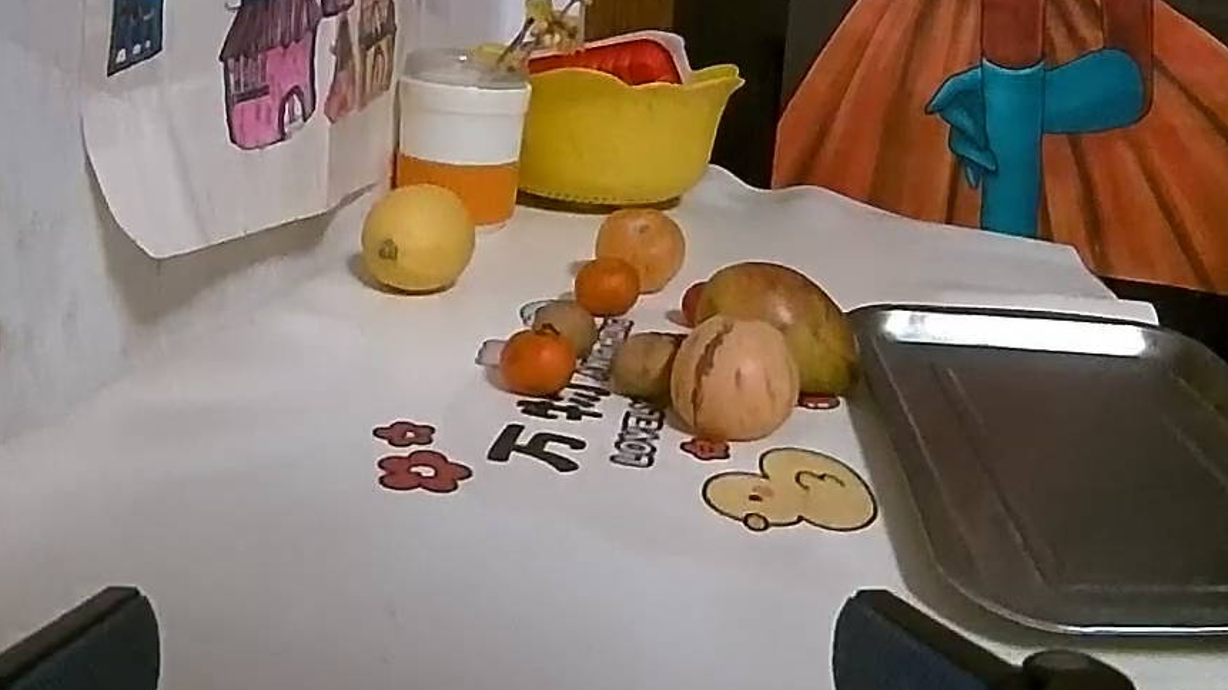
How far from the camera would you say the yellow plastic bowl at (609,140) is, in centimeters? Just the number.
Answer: 70.0
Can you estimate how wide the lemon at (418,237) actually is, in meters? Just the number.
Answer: 0.057
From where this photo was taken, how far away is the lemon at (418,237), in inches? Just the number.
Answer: 20.3
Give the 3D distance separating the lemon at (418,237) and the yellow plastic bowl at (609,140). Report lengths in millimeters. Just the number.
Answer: 232
